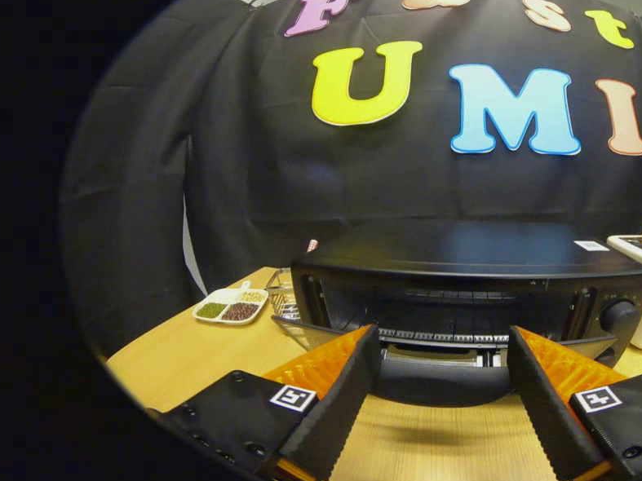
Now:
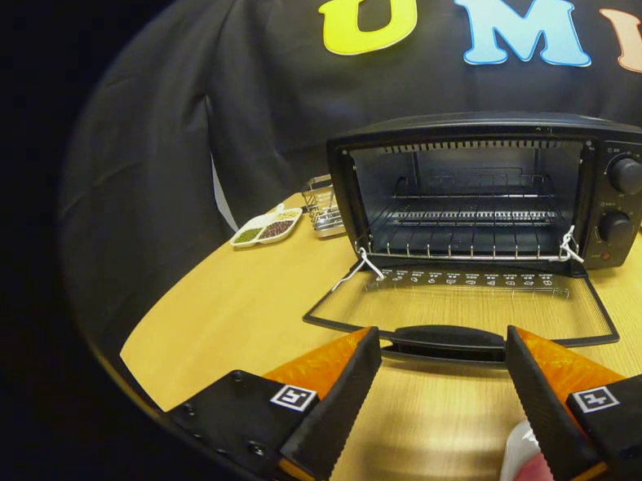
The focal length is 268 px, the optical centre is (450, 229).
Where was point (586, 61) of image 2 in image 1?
[575, 148]
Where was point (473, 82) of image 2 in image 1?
[457, 173]
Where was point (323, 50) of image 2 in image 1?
[310, 113]
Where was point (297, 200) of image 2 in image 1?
[264, 277]
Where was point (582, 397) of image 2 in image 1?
on the gripper
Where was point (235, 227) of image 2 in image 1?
[202, 289]
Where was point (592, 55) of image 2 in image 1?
[582, 140]
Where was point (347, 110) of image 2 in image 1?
[325, 188]
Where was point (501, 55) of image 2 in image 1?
[489, 142]
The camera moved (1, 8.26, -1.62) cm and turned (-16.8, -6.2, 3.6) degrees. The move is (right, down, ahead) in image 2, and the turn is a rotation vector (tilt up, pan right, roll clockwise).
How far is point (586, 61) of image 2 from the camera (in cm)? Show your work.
Match in image 1: (575, 148)
Lens distortion: too large to triangulate
Estimated depth ≈ 51.7 cm
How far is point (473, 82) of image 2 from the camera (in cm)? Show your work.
Match in image 1: (457, 173)
Lens distortion: too large to triangulate
Estimated depth ≈ 57.4 cm
